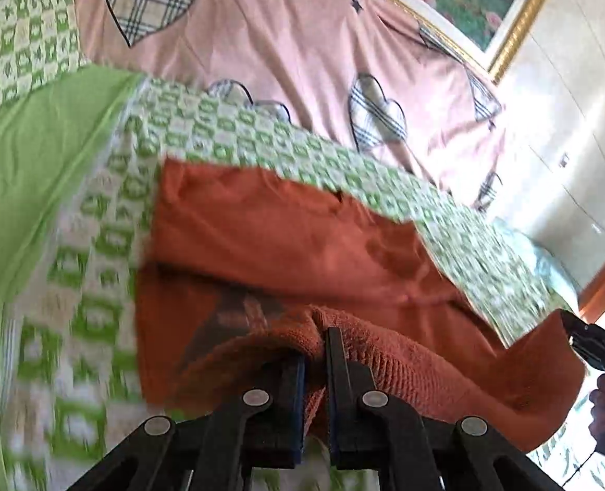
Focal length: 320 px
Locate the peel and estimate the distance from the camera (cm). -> I don't see any peel in this image.
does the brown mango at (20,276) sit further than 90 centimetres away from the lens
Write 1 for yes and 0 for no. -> This photo doesn't show any brown mango.
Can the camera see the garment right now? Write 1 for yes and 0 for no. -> 1
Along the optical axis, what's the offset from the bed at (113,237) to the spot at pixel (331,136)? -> The camera's distance to the spot at pixel (331,136) is greater than its distance to the bed at (113,237) by 46.7 centimetres.
